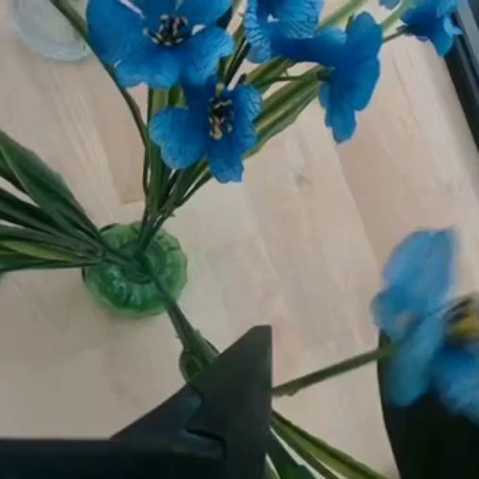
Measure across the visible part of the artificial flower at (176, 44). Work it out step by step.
True span ≈ 3.5 cm
Edge pixels: (91, 44), (232, 44)
Apparent span = 232 − 91 = 141 px
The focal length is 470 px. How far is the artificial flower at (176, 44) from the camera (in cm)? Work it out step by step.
Distance from the camera = focal length × true span ÷ apparent span = 470 × 3.5 ÷ 141 = 11.7 cm
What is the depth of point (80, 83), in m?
0.34
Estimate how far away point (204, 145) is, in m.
0.12
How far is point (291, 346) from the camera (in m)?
0.37
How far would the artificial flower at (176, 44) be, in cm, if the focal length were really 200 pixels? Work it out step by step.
Distance from the camera = focal length × true span ÷ apparent span = 200 × 3.5 ÷ 141 = 5.0 cm
